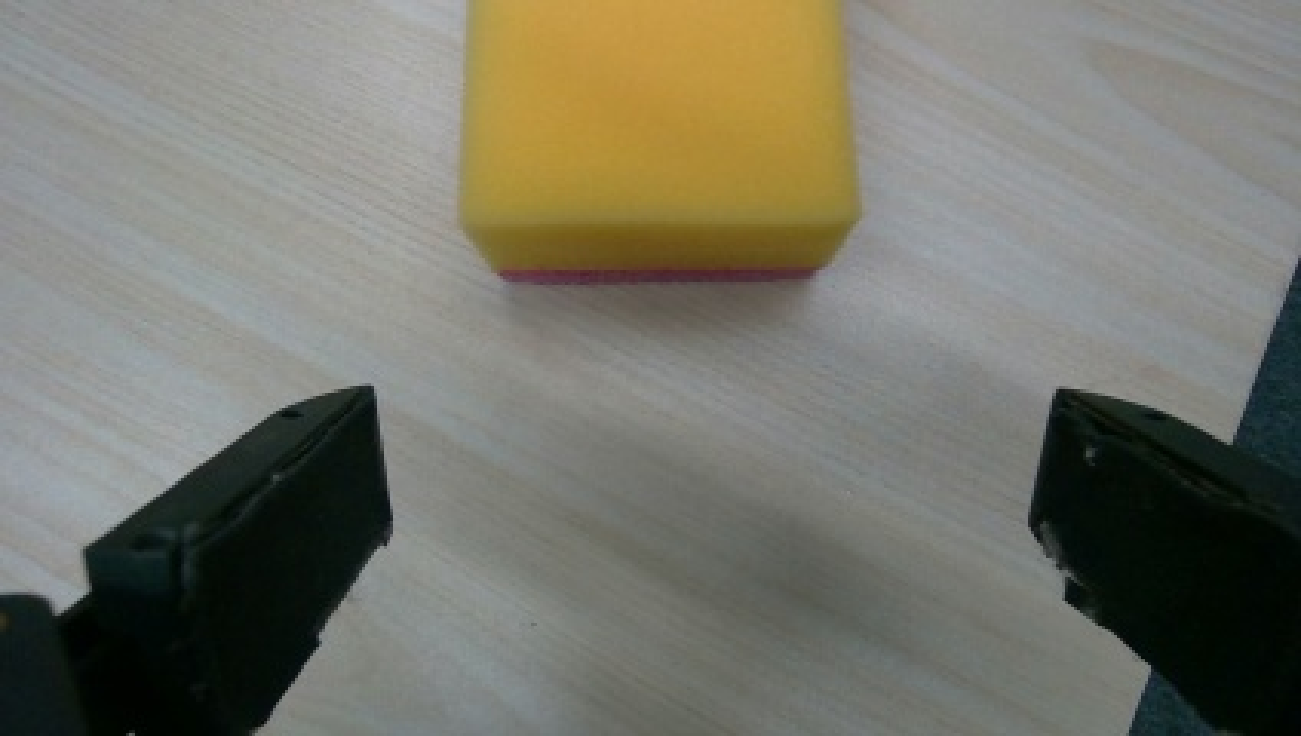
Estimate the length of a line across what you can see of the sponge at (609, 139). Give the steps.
True size ≈ 6.6 cm
Endpoints: (461, 139), (851, 139)
Size in the image = 851 − 461 = 390 px
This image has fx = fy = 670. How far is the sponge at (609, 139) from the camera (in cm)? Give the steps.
Depth = focal length × true size / size in the image = 670 × 6.6 / 390 = 11.3 cm
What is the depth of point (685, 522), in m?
0.134
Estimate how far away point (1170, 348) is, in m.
0.138
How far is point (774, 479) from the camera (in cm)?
13.5
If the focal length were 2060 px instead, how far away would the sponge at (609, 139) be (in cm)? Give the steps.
Depth = focal length × true size / size in the image = 2060 × 6.6 / 390 = 34.9 cm
